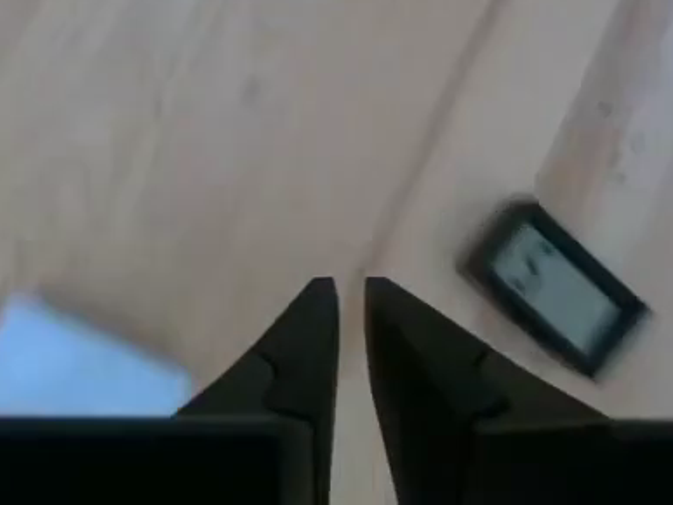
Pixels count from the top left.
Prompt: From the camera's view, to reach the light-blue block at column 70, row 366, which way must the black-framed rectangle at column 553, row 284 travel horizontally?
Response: left

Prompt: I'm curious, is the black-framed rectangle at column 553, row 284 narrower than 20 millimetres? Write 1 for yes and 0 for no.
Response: 0

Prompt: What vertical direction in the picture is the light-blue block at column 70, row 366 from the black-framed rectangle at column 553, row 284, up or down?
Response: down

